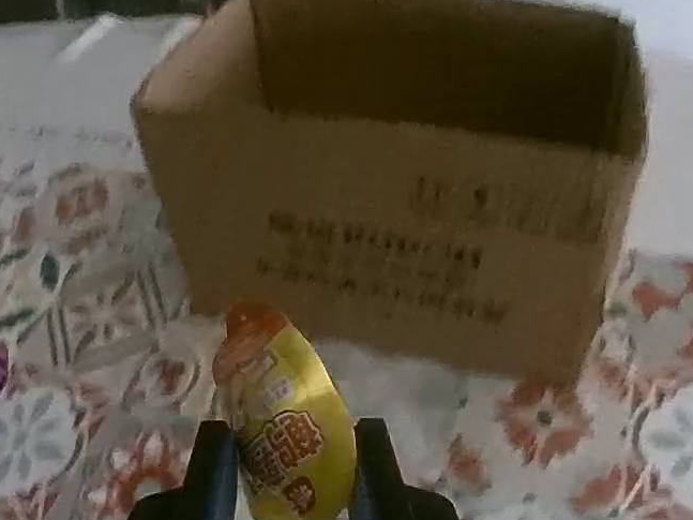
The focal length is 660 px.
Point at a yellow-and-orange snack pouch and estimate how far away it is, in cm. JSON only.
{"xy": [283, 405], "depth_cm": 10.5}
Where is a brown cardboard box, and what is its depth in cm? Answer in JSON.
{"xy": [415, 168], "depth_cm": 26.0}
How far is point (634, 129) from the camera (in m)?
0.254
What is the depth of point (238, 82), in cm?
39.6
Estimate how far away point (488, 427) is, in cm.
31.8
